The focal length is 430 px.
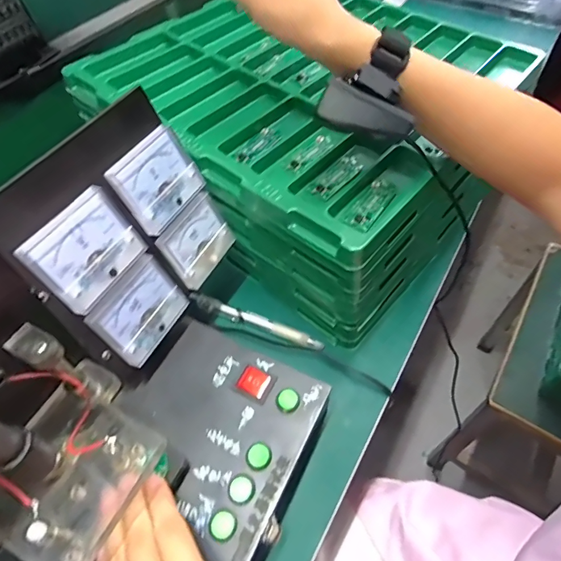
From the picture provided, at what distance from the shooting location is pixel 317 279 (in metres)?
0.37

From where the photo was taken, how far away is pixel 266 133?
1.344ft

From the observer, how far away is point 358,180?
1.217 feet

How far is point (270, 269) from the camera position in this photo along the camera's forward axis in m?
0.42

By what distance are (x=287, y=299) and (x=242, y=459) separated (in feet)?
0.54

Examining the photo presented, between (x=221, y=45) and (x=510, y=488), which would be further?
(x=510, y=488)

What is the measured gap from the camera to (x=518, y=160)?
30.5cm

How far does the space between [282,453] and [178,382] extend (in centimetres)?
10.1

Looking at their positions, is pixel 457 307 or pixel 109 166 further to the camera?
pixel 457 307

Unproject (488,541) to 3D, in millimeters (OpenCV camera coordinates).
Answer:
(207, 259, 426)

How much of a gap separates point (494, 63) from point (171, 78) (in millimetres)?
381

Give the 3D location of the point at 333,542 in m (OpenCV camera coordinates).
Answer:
(0.059, 0.289, 0.482)

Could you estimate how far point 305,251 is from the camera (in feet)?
1.17

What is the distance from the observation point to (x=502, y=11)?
791 millimetres

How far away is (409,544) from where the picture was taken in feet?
1.44

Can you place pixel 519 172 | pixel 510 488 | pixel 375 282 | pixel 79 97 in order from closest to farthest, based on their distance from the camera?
pixel 519 172 < pixel 375 282 < pixel 79 97 < pixel 510 488

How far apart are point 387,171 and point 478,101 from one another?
9.7 centimetres

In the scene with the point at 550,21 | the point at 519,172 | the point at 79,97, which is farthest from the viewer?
the point at 550,21

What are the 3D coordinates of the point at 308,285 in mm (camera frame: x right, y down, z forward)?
(26, 5, 391)

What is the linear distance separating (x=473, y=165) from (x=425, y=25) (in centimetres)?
30.4

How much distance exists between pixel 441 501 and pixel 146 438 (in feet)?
1.19

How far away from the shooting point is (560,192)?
30.1cm

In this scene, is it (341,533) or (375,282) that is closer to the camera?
(375,282)
